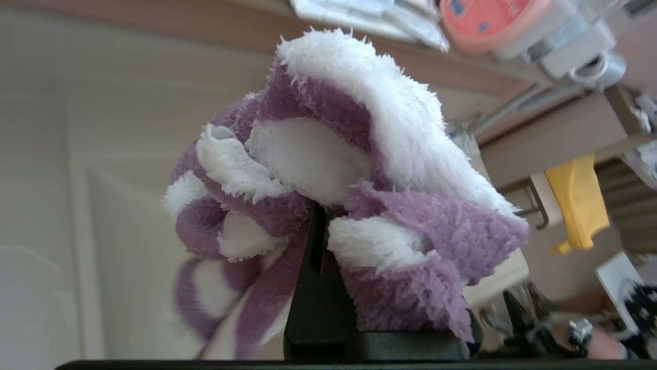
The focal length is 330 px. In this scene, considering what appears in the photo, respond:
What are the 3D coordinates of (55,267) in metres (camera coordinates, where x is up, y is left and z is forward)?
(-0.091, 0.321, 0.387)

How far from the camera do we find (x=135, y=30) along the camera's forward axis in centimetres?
39.7

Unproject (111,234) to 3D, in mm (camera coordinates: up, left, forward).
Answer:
(-60, 293, 445)

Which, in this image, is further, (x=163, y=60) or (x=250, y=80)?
(x=250, y=80)

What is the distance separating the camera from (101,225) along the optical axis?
438mm

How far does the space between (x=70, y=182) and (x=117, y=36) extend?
19.6 centimetres

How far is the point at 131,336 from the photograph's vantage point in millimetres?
421

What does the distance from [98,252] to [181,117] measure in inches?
8.36

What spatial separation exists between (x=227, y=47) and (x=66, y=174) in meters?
0.272

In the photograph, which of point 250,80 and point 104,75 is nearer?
point 104,75

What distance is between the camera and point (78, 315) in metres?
0.382

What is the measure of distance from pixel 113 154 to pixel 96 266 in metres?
0.146

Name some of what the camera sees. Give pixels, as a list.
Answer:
- towel (360, 170)

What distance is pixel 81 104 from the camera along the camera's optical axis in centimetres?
42.7

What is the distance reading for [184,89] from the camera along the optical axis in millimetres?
489

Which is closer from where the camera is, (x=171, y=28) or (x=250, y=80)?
(x=171, y=28)

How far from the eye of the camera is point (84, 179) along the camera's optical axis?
43.1 centimetres

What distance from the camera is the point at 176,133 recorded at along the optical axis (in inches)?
19.05
